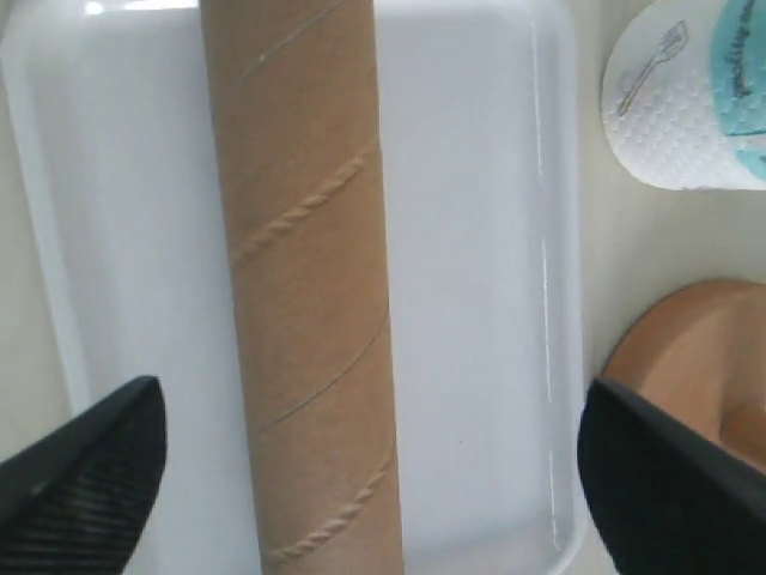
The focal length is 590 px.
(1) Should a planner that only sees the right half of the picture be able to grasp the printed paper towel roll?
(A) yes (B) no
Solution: A
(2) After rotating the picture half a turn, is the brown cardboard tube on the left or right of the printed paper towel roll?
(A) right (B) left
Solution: A
